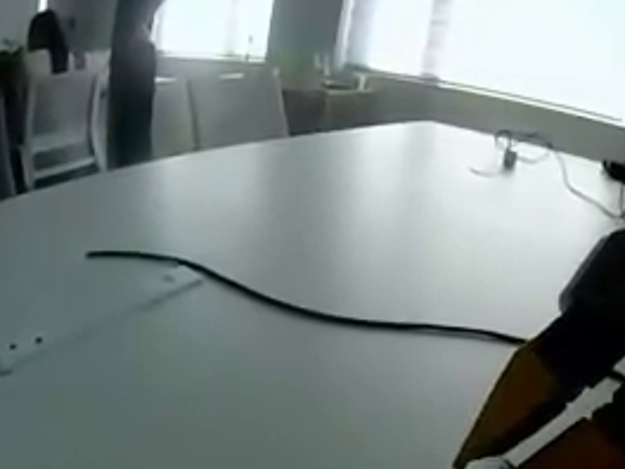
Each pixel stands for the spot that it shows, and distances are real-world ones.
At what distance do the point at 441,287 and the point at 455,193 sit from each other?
501 millimetres

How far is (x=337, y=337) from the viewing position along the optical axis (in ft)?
1.741

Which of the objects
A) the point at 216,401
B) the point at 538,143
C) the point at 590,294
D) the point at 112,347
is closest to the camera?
the point at 590,294

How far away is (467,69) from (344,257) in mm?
2131

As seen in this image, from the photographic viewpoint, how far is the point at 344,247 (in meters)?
0.767

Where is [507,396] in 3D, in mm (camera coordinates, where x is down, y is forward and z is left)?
(52, 144, -60)

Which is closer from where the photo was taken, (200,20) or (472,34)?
(472,34)

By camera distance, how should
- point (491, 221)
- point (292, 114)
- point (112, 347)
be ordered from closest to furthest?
point (112, 347) → point (491, 221) → point (292, 114)

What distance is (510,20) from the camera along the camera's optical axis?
2.269 meters

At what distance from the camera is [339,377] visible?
464 mm

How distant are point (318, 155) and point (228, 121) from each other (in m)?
0.691

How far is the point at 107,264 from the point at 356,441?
0.467 meters

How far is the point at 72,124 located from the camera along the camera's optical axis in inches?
101.65

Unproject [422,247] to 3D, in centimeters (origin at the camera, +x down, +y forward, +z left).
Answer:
(2.0, 77.3, -17.3)

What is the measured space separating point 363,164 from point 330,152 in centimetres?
15.4

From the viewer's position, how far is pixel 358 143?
61.54 inches

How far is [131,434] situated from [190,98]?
1.595m

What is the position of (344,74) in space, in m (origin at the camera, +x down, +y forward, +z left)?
(-0.982, 3.007, -0.153)

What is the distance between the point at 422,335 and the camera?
0.536 metres

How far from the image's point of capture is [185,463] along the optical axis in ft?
1.174

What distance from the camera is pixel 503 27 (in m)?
2.304

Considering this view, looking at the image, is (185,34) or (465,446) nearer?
(465,446)

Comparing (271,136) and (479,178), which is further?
(271,136)
